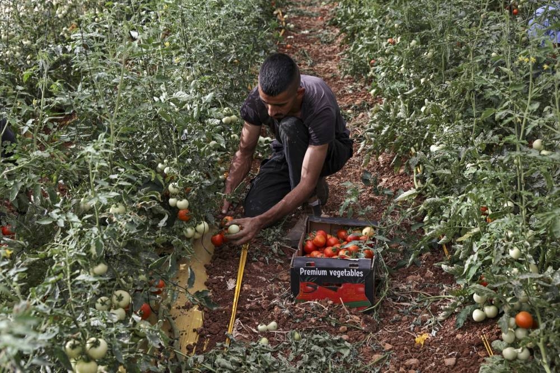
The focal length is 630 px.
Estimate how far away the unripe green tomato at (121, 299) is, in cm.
228.9
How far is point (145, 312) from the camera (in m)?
2.619
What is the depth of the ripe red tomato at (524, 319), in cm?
235.0
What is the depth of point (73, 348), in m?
1.901
